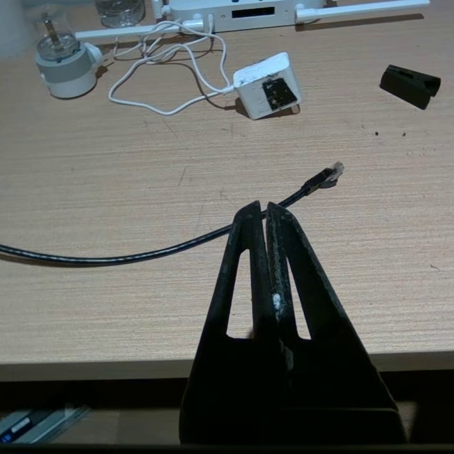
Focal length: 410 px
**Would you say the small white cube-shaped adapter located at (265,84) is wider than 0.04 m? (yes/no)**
yes

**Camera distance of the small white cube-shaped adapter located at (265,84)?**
41.6 cm

